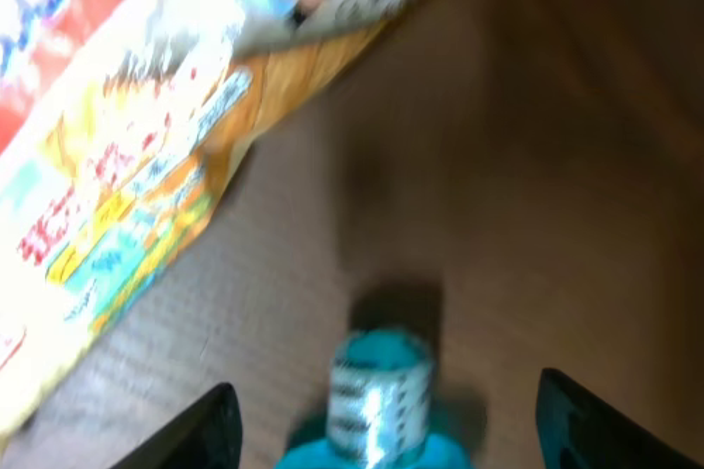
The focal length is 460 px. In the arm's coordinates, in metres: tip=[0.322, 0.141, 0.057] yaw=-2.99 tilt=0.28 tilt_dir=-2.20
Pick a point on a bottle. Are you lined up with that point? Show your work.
Bottle: pixel (382, 462)
Going straight down, the gripper lands at: (337, 304)
Error right in the picture ~ 0.009 m
Error up in the picture ~ -0.037 m
Picture right, in the arm's axes = (cos(yaw), sin(yaw)) = (cos(-2.99), sin(-2.99)) = (-0.989, -0.151)
Picture up, in the arm's axes = (-sin(yaw), cos(yaw)) = (0.151, -0.989)
Move = error right * picture right + error up * picture up = 0.009 * (-0.989, -0.151) + (-0.037) * (0.151, -0.989) = (-0.014, 0.035) m
Goal = tip + move = (0.322, 0.141) + (-0.014, 0.035) = (0.308, 0.176) m
Distance to move = sqrt((-0.014)**2 + 0.035**2) = 0.038 m
Lined up (within 0.02 m)? 0.038 >= 0.02, so no
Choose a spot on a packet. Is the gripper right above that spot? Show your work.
Packet: pixel (103, 102)
Going straight down, the gripper lands at: (337, 304)
Error right in the picture ~ -0.052 m
Error up in the picture ~ 0.064 m
Picture right, in the arm's axes = (cos(yaw), sin(yaw)) = (cos(-2.99), sin(-2.99)) = (-0.989, -0.151)
Picture up, in the arm's axes = (-sin(yaw), cos(yaw)) = (0.151, -0.989)
Move = error right * picture right + error up * picture up = -0.052 * (-0.989, -0.151) + 0.064 * (0.151, -0.989) = (0.061, -0.055) m
Goal = tip + move = (0.322, 0.141) + (0.061, -0.055) = (0.383, 0.086) m
Distance to move = sqrt(0.061**2 + (-0.055)**2) = 0.082 m
Lined up (within 0.02 m)? 0.082 >= 0.02, so no
